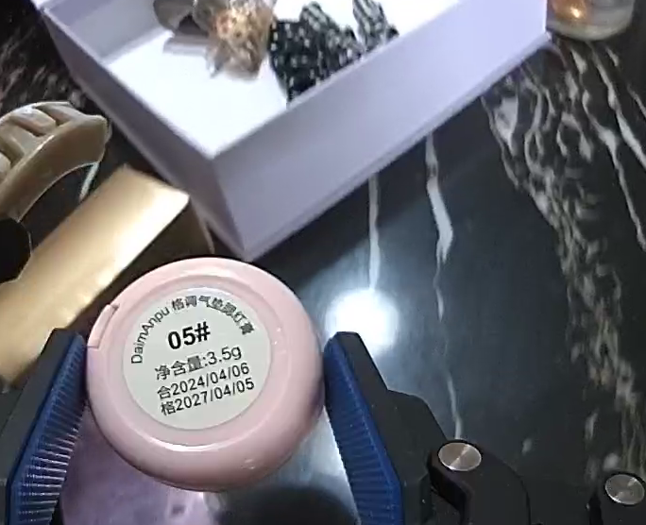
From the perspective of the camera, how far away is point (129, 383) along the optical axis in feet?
0.356

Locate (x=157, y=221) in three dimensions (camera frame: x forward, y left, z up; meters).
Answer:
(0.213, 0.062, 0.015)

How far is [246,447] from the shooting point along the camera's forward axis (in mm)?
104

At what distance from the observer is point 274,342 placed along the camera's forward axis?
11.3 centimetres

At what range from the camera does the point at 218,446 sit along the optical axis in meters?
0.103

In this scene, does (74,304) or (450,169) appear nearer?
(74,304)

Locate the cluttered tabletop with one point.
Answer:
[644, 206]

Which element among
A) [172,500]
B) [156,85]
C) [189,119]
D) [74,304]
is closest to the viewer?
[172,500]

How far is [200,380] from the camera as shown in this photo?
109mm

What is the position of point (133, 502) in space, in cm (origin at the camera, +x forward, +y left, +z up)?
(17.1, 5.7, -8.0)

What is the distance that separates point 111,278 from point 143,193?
0.042 metres

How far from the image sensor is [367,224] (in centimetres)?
24.9

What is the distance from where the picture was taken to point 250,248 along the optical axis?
0.241 meters

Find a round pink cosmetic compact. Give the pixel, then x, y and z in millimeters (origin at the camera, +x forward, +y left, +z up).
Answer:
(205, 376), at (110, 22, -22)

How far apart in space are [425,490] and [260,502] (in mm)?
123

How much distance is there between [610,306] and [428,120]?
123 mm

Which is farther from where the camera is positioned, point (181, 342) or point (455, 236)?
point (455, 236)

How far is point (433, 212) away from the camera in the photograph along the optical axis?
0.247 meters

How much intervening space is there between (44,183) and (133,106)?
0.362 feet
